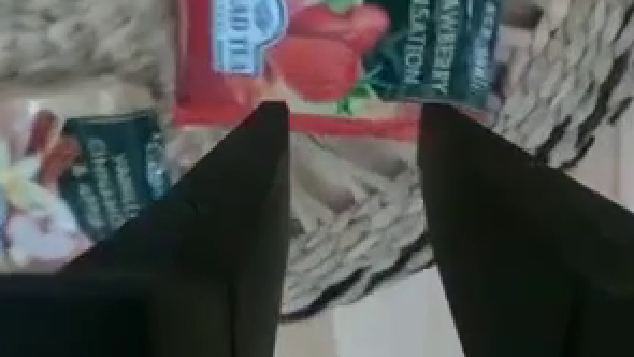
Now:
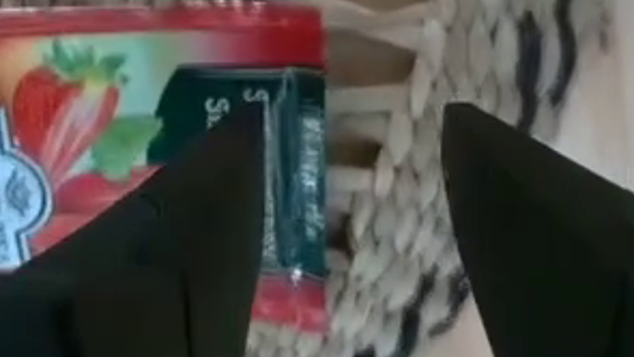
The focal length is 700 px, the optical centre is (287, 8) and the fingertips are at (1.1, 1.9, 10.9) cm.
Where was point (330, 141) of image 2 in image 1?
[506, 2]
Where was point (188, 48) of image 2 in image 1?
out of view
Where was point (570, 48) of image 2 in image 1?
out of view
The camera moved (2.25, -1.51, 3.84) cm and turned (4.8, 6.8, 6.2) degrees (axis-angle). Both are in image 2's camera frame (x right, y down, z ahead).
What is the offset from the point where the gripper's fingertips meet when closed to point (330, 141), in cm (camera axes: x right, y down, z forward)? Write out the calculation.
Same point in image 1: (506, 2)
Lens distortion: small
Without the rotation = (506, 2) rotated by (-4.8, -6.8, -6.2) degrees = (419, 41)
Parallax in y = 41 − 141 = -100 px
Pixels from centre = 41 − 8 = 33 px
Depth = (focal length × move down − pixels from centre × move ahead) / parallax = (700 × (-1.51) − 33 × 3.84) / (-100) = (-1057 − 126.72) / (-100) = -1183.72 / (-100) = 11.8 cm
Right of the camera = (x − centre x) × depth / focal length = (330 − 287) × 11.8 / 700 = 0.7 cm
Down from the camera = (y − centre y) × depth / focal length = (141 − 8) × 11.8 / 700 = 2.2 cm
Offset = (right, down, depth) − fingertips = (0.7, 2.2, 11.8) − (1.1, 1.9, 10.9) = (-0.4, 0.3, 0.9) cm
Between the fingers? maybe
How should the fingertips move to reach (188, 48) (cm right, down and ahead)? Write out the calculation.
Same point in image 1: out of view, so can't triangulate
Estimated depth ≈ 11.3 cm
Right of the camera = (x − centre x) × depth / focal length = (188 − 287) × 11.3 / 700 = -1.6 cm
Down from the camera = (y − centre y) × depth / focal length = (48 − 8) × 11.3 / 700 = 0.6 cm
Offset = (right, down, depth) − fingertips = (-1.6, 0.6, 11.3) − (1.1, 1.9, 10.9) = (-2.7, -1.3, 0.4) cm
Between the fingers? maybe
